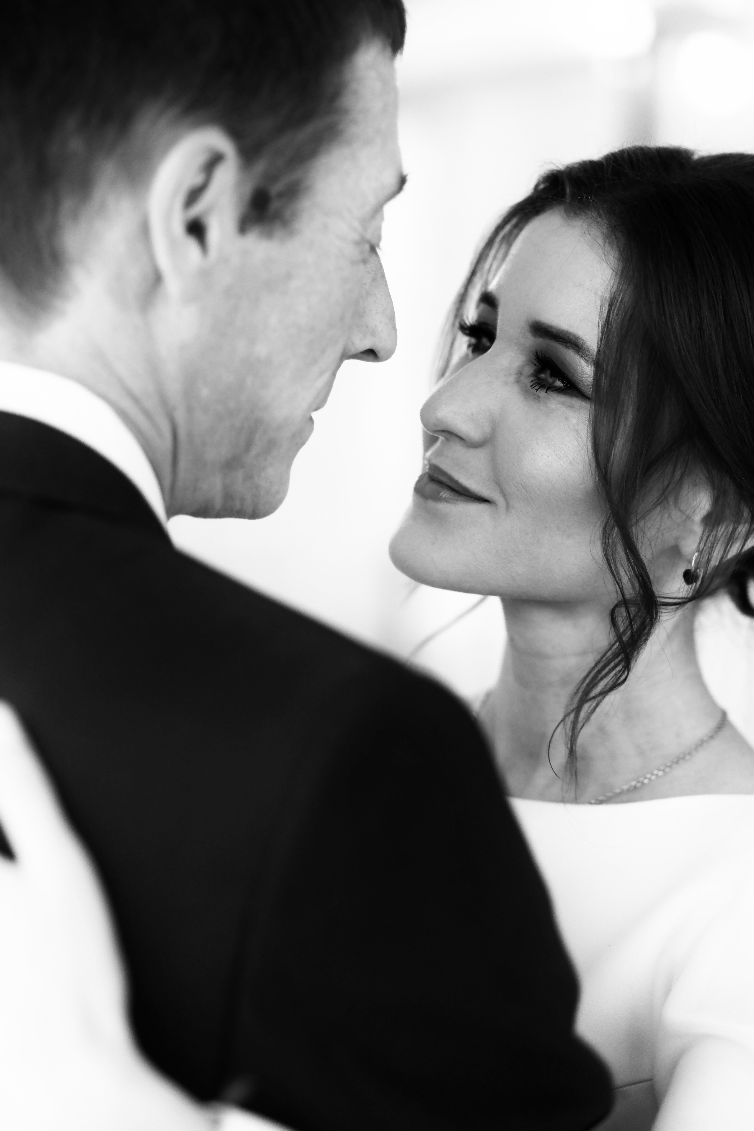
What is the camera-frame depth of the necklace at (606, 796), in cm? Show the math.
Edge pixels: (475, 713), (723, 730)
True size parallel to the image plane ≈ 12.3 cm
Size in the image = sqrt((723 - 475)^2 + (730 - 713)^2) = 249 px
Focal length ≈ 2630 px
Depth = focal length * true size / size in the image = 2630 * 12.3 / 249 = 129.9 cm
